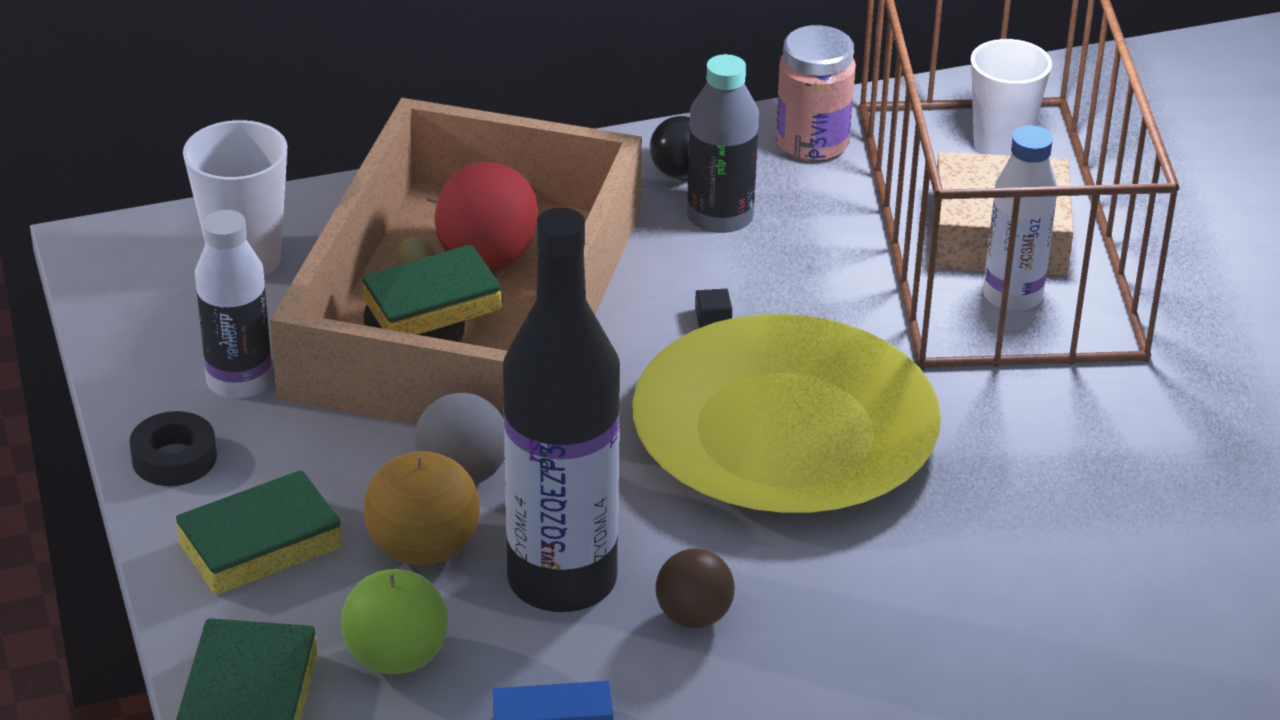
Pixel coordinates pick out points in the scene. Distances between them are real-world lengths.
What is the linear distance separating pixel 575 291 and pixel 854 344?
399 mm

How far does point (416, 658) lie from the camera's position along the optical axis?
181.1cm

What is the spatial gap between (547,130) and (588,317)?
465 millimetres

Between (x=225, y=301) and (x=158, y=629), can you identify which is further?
(x=225, y=301)

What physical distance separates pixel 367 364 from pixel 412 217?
24.9 centimetres

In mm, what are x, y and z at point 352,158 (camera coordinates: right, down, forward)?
(-281, -197, 2715)

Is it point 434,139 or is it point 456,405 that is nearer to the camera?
point 456,405

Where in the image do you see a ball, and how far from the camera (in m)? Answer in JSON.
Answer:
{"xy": [695, 588], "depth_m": 1.843}

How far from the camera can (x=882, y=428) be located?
6.670 feet

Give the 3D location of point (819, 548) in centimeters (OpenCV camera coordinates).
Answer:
(12.5, 13.2, 194.2)

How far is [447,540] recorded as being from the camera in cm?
188.5

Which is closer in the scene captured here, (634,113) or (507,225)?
(507,225)

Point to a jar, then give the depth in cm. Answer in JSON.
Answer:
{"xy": [815, 93], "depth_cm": 225.8}

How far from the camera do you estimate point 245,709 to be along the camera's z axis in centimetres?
177.7

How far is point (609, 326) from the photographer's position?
213.2 centimetres

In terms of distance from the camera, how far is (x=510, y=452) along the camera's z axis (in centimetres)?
182.3

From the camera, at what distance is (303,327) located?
6.585 feet

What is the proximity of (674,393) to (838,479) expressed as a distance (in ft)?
0.475

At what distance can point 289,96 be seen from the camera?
2.648 meters
